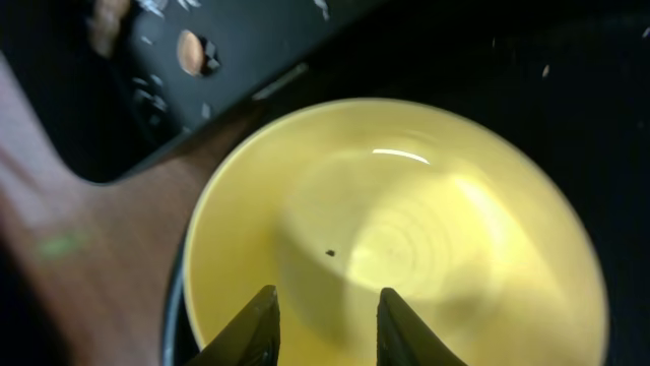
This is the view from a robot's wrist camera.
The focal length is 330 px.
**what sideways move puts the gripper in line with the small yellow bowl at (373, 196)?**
right: 1.9cm

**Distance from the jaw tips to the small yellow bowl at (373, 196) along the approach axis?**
3.7cm

